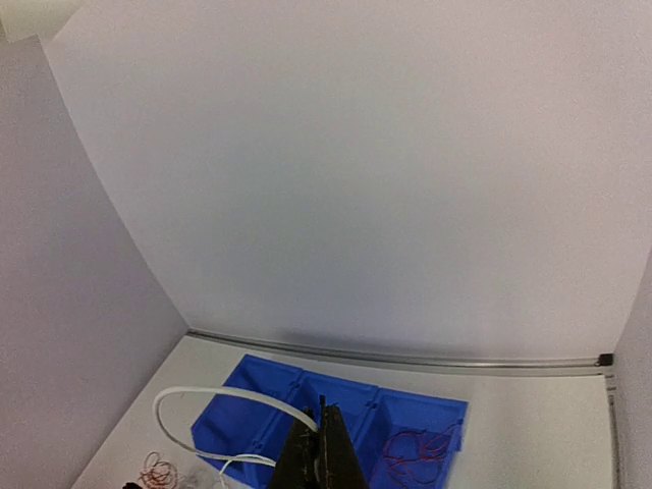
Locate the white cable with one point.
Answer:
(222, 391)

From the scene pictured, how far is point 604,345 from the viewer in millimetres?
519

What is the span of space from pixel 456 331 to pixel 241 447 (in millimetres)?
498

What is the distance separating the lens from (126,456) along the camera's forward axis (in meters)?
0.66

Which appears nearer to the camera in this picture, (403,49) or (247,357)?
(403,49)

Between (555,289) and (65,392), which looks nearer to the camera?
(555,289)

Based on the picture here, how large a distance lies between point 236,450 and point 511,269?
2.066 feet

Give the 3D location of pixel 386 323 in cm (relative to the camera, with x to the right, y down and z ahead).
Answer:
(13.9, 16.0, 69.8)

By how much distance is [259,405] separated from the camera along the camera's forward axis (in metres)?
0.71

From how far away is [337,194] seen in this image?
1.841ft

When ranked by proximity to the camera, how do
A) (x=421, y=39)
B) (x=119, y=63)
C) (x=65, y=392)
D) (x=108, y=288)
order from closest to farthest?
(x=421, y=39) → (x=119, y=63) → (x=65, y=392) → (x=108, y=288)

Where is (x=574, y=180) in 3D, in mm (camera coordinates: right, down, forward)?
(355, -90, 394)

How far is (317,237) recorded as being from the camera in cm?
63.4

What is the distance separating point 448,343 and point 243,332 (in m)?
0.55

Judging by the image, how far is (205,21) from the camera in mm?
454

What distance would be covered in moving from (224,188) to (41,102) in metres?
0.55

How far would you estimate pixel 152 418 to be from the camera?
29.72 inches

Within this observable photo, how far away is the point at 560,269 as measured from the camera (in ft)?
1.56
